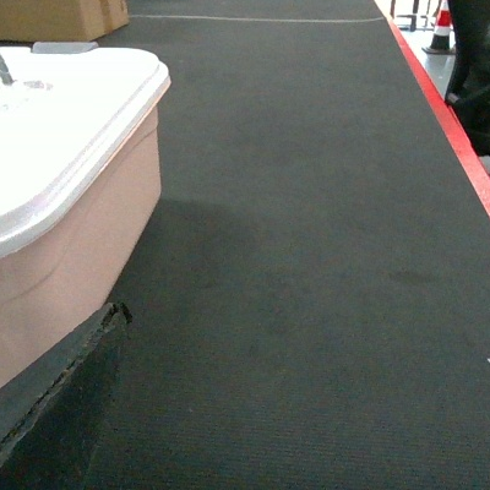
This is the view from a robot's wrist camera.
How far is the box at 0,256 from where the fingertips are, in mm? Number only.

203

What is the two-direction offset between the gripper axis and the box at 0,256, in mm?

148 left; 73 down

